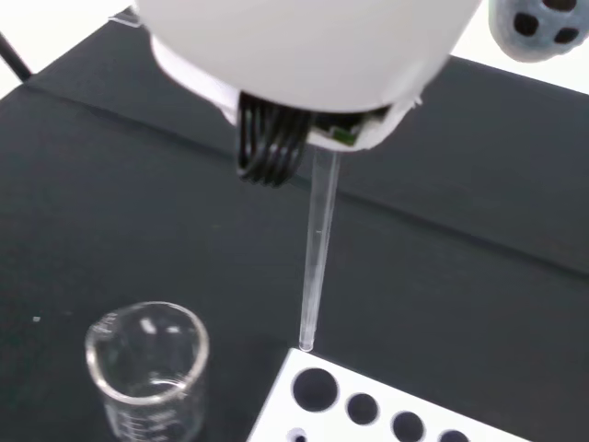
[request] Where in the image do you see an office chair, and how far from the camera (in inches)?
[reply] I don't see any office chair in this image.
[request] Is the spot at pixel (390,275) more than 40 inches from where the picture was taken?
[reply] no
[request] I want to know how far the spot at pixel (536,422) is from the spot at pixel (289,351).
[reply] As the crow flies, the spot at pixel (536,422) to the spot at pixel (289,351) is 7.8 inches.
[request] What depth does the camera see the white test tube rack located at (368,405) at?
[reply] The distance between the lens and the white test tube rack located at (368,405) is 13.8 inches.
